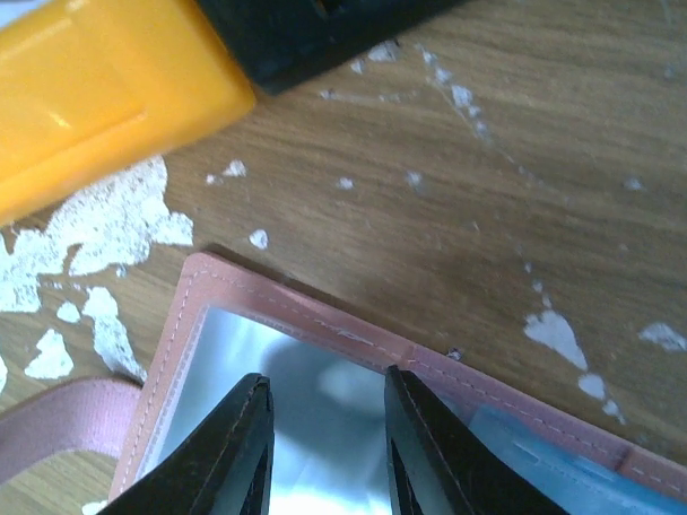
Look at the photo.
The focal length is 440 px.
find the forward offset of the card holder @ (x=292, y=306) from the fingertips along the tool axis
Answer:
0.016 m
